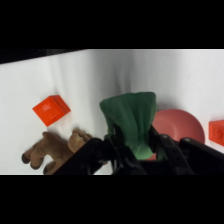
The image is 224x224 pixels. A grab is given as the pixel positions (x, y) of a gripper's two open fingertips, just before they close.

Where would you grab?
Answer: [[41, 97], [63, 123]]

